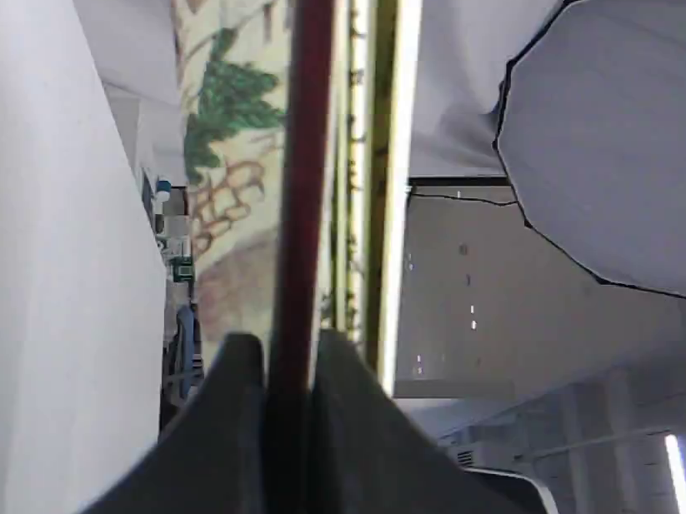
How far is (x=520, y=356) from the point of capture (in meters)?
5.48

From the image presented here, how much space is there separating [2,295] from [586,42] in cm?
213.5

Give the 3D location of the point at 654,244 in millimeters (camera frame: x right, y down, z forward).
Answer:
(824, -37, 2107)

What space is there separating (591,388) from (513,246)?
103.5 centimetres

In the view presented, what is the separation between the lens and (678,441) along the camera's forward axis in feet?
14.68

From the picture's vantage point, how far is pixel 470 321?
5771mm

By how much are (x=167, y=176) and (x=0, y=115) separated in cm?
194.1

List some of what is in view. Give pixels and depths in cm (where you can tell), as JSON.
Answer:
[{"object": "painted leaf", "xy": [232, 122]}, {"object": "dark maroon rib", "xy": [302, 163]}, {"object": "softbox", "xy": [653, 137], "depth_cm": 213.2}]

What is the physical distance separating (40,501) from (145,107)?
1618 mm

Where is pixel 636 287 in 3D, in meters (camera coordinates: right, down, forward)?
(0.770, 0.078, 2.095)

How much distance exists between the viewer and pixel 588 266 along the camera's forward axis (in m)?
2.11

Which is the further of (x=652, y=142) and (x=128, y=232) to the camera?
(x=652, y=142)

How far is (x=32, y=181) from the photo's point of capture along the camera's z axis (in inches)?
11.36

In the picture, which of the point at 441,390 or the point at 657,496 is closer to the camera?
the point at 657,496

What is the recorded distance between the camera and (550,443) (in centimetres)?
547.9

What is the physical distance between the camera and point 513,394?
567.2cm

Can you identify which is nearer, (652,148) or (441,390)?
(652,148)

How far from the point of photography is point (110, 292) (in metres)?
0.47
